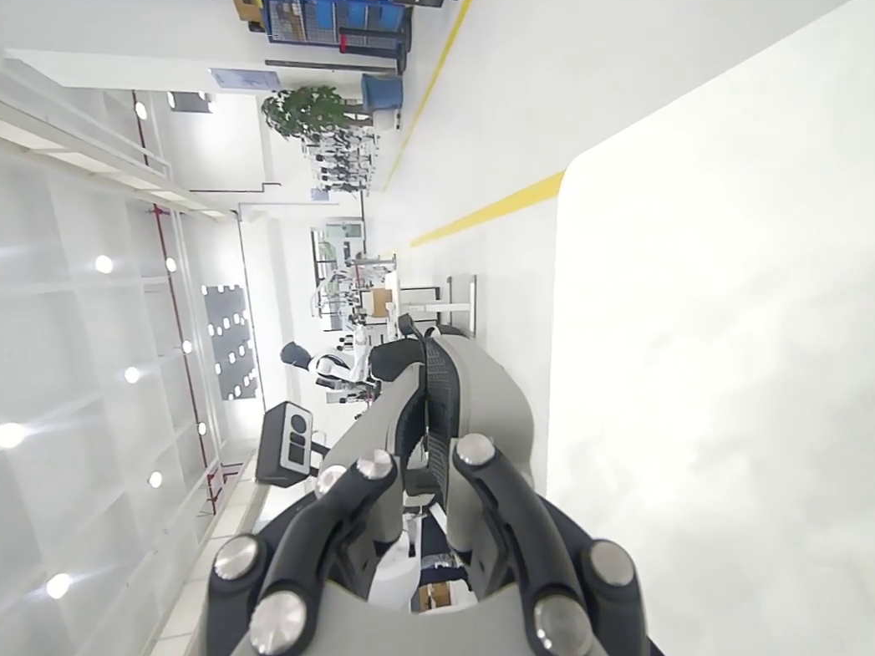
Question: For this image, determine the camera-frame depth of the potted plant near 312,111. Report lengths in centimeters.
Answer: Close to 483.1 centimeters.

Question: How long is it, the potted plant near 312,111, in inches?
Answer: It's about 41.6 inches long.

